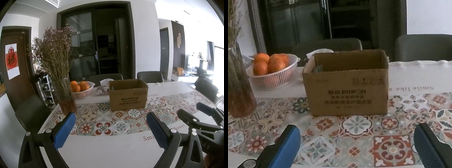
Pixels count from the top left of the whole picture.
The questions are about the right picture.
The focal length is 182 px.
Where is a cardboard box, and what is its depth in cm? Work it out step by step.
Location: (347, 81)
Edges: (303, 84), (388, 81)
Apparent size = sqrt((388 - 303)^2 + (84 - 81)^2) = 85 px
Physical size ≈ 23.0 cm
Distance from the camera = focal length * physical size / apparent size = 182 * 23.0 / 85 = 49.2 cm
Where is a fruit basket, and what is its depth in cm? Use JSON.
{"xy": [275, 75], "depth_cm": 69.3}
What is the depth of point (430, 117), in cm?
49.4
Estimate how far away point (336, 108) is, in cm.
52.2
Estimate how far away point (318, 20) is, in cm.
171.6
